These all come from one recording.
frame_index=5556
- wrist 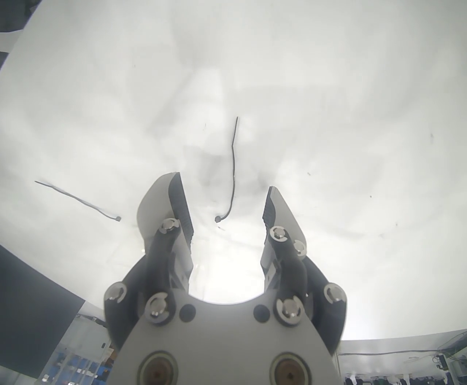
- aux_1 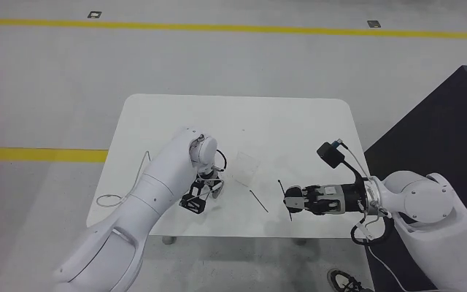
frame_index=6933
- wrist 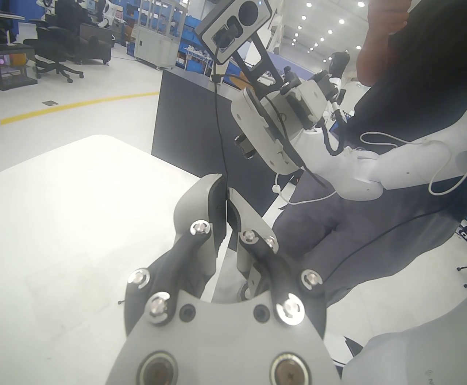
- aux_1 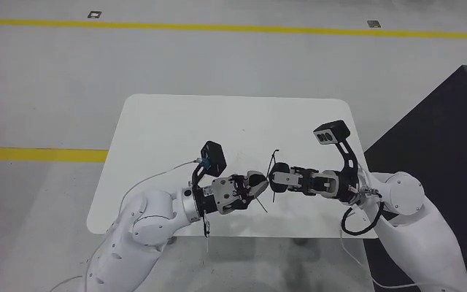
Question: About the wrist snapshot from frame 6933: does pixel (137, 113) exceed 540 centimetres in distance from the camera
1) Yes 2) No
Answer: 2

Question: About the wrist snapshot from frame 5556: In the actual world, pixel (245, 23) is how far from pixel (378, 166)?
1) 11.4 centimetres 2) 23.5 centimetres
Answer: 1

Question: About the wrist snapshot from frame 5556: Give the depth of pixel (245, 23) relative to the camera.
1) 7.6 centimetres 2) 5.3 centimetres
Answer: 1

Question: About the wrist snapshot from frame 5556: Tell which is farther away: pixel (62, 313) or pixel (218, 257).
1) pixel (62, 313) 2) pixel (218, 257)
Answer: 1

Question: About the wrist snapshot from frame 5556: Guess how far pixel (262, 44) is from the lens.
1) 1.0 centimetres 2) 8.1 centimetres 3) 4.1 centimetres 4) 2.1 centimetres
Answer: 2

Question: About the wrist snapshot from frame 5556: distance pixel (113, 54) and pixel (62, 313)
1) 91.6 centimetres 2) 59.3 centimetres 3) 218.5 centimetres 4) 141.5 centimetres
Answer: 1

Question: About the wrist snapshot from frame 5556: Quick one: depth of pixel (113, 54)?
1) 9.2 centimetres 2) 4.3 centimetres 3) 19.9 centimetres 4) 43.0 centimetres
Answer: 1

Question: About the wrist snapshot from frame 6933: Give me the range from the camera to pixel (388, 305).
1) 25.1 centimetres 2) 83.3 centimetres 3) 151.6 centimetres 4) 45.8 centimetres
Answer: 3

